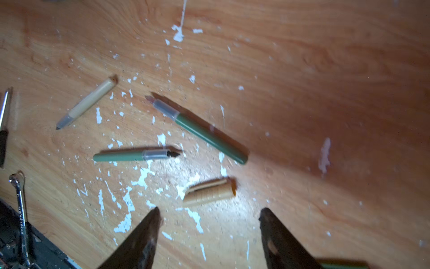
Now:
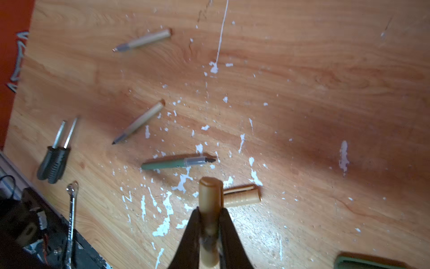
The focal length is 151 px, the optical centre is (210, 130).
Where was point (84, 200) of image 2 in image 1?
[33, 192]
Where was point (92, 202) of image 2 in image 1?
[43, 194]
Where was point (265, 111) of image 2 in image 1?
[240, 96]
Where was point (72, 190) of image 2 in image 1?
[16, 181]
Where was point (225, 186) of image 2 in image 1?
[192, 183]
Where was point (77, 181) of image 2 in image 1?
[22, 170]
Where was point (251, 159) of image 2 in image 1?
[221, 154]
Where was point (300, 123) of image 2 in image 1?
[280, 115]
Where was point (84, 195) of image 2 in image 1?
[33, 186]
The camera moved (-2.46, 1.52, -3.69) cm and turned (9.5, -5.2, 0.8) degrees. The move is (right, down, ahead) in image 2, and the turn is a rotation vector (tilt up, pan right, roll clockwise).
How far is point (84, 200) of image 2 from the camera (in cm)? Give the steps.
Same point in image 1: (33, 192)
Lens distortion: small
Corrected for the turn = (33, 192) rotated by (-9.5, 5.2, -0.8) degrees = (51, 218)
Disparity in x = 51 - 84 = -33 px
Pixels from centre = 51 - 210 = -159 px
Depth = (focal length * move right - pixels from centre * move ahead) / disparity = (151 * (-2.46) - (-159) * (-3.69)) / (-33) = (-371.46 - 586.71) / (-33) = -958.17 / (-33) = 29.0 cm
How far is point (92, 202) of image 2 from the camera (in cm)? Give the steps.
Same point in image 1: (43, 194)
Lens distortion: small, but non-square pixels can throw off triangulation
Depth by eye ~ 28.7 cm
